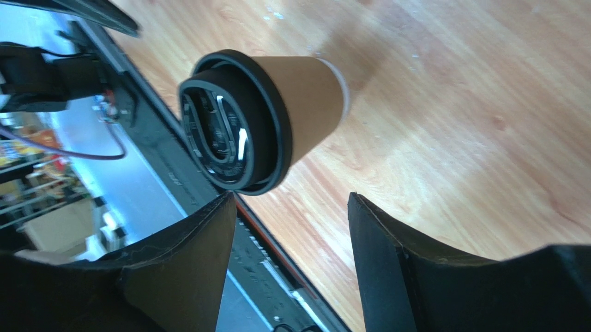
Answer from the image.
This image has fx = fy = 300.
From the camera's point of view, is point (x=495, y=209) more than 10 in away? No
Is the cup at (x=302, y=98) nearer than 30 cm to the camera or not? Yes
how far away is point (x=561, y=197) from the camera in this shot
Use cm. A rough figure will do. 17 cm
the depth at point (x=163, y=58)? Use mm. 375 mm
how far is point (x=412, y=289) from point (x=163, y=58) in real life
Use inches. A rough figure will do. 16 in
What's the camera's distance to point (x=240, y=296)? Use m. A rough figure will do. 0.48 m
